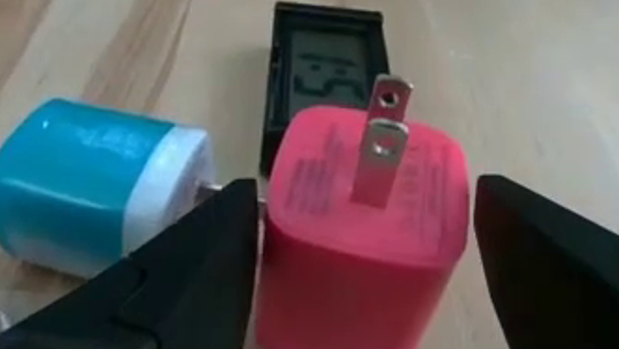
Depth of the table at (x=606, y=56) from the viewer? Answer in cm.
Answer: 21.7 cm, roughly.
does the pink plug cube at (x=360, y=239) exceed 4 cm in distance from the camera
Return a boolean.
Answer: true
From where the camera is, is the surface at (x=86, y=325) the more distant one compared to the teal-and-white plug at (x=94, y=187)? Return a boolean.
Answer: false
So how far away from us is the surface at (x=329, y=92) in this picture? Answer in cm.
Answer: Estimated at 16.1 cm.
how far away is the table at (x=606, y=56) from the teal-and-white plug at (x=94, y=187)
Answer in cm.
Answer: I get 18.8 cm.
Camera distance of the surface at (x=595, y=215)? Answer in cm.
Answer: Roughly 15.9 cm.
